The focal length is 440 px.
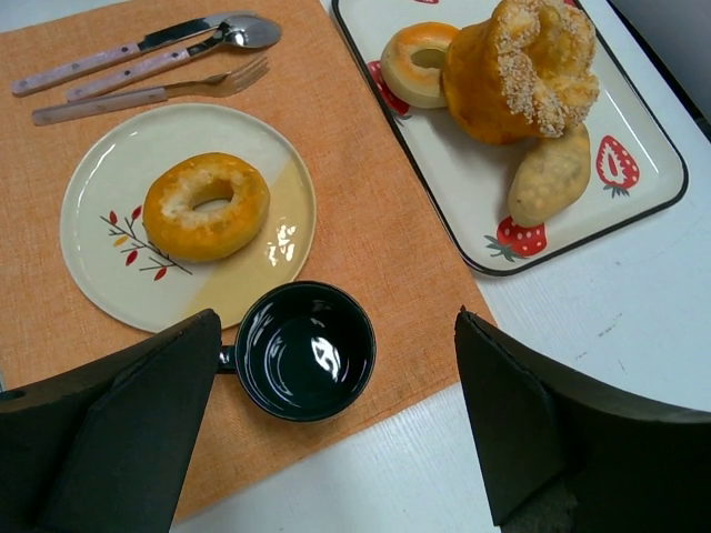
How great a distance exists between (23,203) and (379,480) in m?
0.37

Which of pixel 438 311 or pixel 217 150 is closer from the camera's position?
pixel 438 311

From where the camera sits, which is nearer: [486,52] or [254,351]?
[254,351]

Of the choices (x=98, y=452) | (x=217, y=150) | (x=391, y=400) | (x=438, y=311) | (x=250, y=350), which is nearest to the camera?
(x=98, y=452)

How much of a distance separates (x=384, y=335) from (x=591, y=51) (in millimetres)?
294

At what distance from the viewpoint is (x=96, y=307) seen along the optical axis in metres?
0.34

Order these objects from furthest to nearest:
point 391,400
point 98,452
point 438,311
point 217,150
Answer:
point 217,150 > point 438,311 > point 391,400 > point 98,452

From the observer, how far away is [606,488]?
0.06 meters

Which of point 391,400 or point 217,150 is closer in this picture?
point 391,400

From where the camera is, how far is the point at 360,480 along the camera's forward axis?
33.8 centimetres

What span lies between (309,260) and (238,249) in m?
0.06

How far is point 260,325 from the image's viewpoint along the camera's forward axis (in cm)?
30.0

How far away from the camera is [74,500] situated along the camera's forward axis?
0.07 meters

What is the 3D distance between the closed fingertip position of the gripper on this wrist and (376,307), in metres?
0.22

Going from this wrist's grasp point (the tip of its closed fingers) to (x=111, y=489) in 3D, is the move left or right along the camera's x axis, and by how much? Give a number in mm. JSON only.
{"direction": "left", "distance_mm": 41}

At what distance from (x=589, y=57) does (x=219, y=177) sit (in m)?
0.32

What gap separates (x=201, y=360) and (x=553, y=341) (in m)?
0.34

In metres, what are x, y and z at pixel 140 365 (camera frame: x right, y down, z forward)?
(-0.047, 0.020, 0.094)

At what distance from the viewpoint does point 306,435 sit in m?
0.33

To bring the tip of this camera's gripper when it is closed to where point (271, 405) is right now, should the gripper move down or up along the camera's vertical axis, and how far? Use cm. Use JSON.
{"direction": "down", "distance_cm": 6.8}

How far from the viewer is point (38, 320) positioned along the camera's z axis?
334 millimetres

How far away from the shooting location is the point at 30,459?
0.06 m

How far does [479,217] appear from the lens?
0.41 m

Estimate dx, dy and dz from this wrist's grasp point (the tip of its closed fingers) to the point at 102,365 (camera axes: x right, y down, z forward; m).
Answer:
(-0.049, 0.004, -0.056)

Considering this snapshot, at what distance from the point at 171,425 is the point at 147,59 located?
41.5 cm

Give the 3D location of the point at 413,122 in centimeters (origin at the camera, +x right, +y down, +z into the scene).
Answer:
(5.7, -14.9, 42.9)

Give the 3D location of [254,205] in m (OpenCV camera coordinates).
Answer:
(-0.079, -0.053, 0.343)
